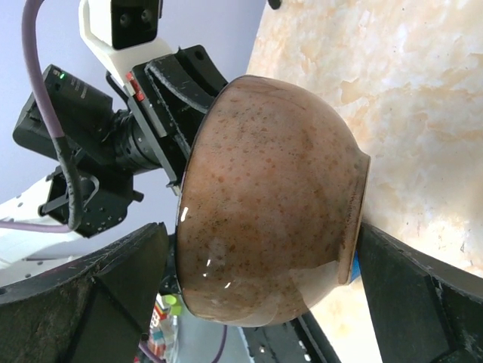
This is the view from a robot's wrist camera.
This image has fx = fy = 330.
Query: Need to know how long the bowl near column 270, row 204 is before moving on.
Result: Around 10.6 centimeters, longest side.
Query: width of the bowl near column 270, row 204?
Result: Somewhere near 7.1 centimeters.
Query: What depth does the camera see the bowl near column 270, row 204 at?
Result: Its depth is about 11.9 centimeters.
